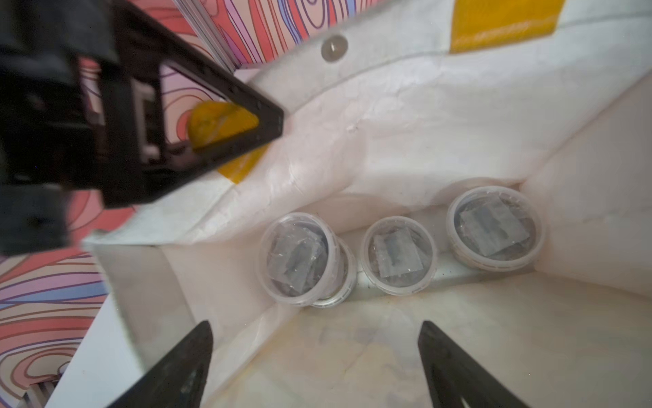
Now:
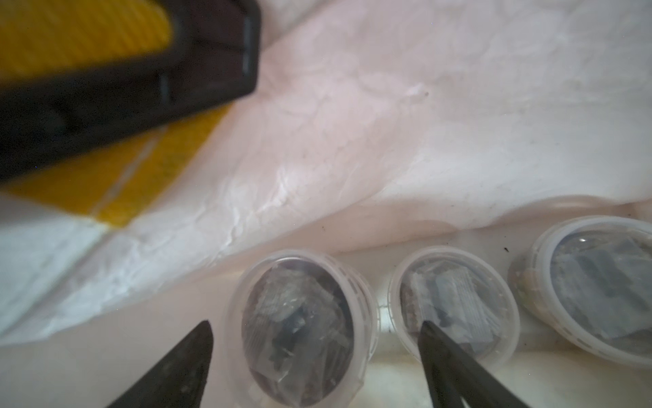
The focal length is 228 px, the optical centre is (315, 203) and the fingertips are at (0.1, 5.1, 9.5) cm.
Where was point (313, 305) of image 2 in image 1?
[308, 242]
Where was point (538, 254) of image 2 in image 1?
[449, 212]
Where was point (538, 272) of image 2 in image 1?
[448, 223]
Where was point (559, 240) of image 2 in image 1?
[459, 203]
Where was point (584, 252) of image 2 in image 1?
[475, 209]
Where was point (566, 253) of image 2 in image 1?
[465, 211]
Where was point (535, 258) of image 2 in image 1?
[447, 216]
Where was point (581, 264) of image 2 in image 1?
[473, 216]
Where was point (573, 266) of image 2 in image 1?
[469, 218]
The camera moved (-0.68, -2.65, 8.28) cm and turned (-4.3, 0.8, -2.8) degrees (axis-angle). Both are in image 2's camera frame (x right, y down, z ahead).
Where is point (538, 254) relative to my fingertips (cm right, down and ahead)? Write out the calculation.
Match in image 1: (449, 212)
Lens distortion: small
With the camera's turn undone = (449, 212) rotated by (4.3, -0.8, 2.8) degrees = (444, 201)
Disparity in x = 444 - 538 = -94 px
Pixels from centre = 444 - 315 = 129 px
Depth = (focal length * move right - pixels from centre * move ahead) / disparity = (228 * (-0.68) - 129 * 8.28) / (-94) = (-155.04 - 1068.12) / (-94) = -1223.16 / (-94) = 13.0 cm
Right of the camera ~ 12.8 cm
Down from the camera ~ 2.7 cm
From the fingertips = (right, down, depth) - fingertips = (12.8, 2.7, 13.0) - (0.1, 5.1, 9.5) = (12.7, -2.4, 3.5) cm
Between the fingers? no
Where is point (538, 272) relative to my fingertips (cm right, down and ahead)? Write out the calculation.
Match in image 1: (448, 223)
Lens distortion: small
With the camera's turn undone = (448, 223) rotated by (4.3, -0.8, 2.8) degrees = (442, 212)
Disparity in x = 442 - 538 = -96 px
Pixels from centre = 442 - 315 = 127 px
Depth = (focal length * move right - pixels from centre * move ahead) / disparity = (228 * (-0.68) - 127 * 8.28) / (-96) = (-155.04 - 1051.56) / (-96) = -1206.6 / (-96) = 12.6 cm
Right of the camera ~ 12.4 cm
Down from the camera ~ 3.5 cm
From the fingertips = (right, down, depth) - fingertips = (12.4, 3.5, 12.6) - (0.1, 5.1, 9.5) = (12.3, -1.6, 3.1) cm
Between the fingers? no
